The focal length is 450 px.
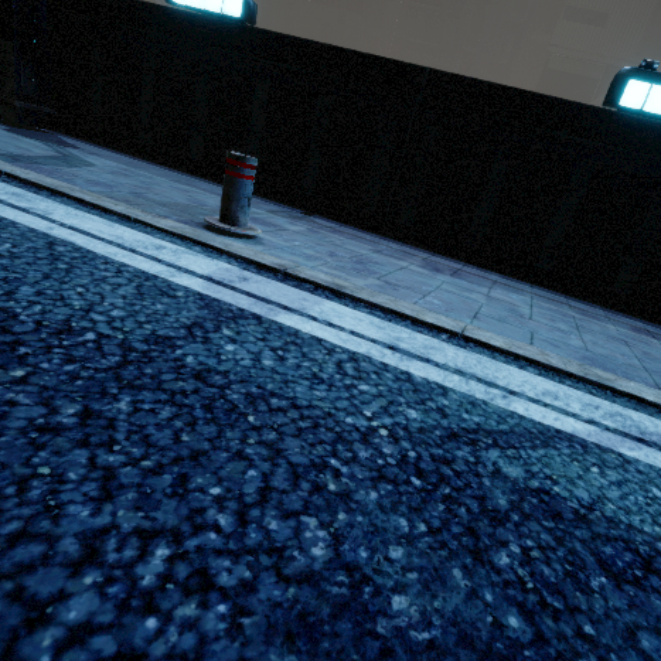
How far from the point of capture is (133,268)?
2.49 m

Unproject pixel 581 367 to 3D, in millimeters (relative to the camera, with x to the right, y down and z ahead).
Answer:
(1536, 229, 2629)

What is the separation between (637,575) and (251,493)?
1.03 metres

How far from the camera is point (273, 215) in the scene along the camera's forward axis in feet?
17.7

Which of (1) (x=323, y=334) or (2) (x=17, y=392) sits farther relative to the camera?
(1) (x=323, y=334)

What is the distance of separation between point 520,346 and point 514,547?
1866mm

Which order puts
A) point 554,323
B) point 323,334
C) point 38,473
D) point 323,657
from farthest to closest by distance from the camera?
1. point 554,323
2. point 323,334
3. point 38,473
4. point 323,657

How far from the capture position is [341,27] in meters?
56.8

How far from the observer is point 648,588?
1.04 meters

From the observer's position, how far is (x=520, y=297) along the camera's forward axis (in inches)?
174

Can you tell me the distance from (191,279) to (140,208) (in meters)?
1.76

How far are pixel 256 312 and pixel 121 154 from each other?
6099 mm

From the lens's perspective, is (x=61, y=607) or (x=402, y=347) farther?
(x=402, y=347)

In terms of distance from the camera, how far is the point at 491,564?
40.2 inches

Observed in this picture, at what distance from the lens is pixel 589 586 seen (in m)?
1.01

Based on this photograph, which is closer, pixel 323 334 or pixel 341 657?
pixel 341 657

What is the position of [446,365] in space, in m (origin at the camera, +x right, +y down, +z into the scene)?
(0.58, 0.18, 2.20)

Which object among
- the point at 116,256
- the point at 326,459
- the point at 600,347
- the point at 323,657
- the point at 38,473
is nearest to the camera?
the point at 323,657

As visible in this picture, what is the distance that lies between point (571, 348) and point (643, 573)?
2.22 meters

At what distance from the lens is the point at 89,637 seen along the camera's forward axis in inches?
28.3

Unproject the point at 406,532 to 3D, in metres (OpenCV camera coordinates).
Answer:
(0.19, 0.50, 1.07)

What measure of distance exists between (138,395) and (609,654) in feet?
4.46

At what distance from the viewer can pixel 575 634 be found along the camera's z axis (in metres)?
0.87
